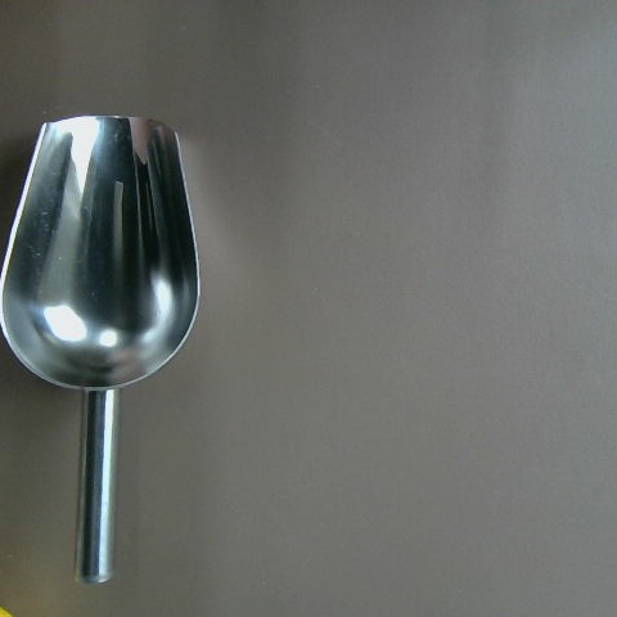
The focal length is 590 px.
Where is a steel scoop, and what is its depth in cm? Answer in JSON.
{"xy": [100, 277], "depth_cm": 32.2}
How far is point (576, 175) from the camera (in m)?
0.36
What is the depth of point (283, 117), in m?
0.34
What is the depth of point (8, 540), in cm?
34.4
